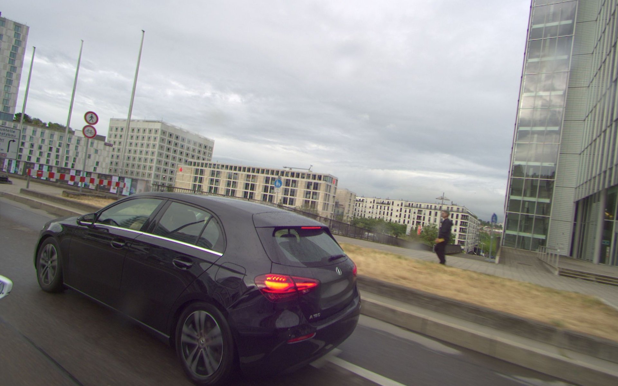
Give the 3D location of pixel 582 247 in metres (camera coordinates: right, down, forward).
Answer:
(28.29, 4.56, 33.05)

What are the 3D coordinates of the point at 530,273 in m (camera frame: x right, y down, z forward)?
(10.19, 3.22, 14.72)

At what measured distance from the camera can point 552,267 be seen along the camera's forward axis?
17.5 metres

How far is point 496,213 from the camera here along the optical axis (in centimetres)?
1769

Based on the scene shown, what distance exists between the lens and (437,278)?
6.55 m

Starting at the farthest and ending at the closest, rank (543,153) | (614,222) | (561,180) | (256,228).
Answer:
(561,180)
(543,153)
(614,222)
(256,228)

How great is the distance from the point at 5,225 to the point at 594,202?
1651 inches

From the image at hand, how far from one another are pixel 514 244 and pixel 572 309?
36.9 m

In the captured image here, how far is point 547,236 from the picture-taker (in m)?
32.2

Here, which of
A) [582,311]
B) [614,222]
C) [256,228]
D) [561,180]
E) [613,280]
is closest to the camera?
[256,228]

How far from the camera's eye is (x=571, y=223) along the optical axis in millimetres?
34844

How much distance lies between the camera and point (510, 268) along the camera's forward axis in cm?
1578

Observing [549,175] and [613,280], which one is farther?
[549,175]

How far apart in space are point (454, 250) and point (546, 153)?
15798 millimetres

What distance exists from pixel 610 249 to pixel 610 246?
0.96 metres

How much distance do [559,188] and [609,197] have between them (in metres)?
8.42

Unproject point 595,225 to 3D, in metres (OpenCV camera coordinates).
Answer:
(26.46, 2.14, 29.48)

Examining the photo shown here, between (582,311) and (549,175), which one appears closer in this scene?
(582,311)

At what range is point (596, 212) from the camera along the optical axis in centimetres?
2951

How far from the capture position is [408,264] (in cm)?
770

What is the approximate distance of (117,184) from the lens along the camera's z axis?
15.8 metres

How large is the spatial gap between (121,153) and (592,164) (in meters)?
39.1

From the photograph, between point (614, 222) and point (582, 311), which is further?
point (614, 222)
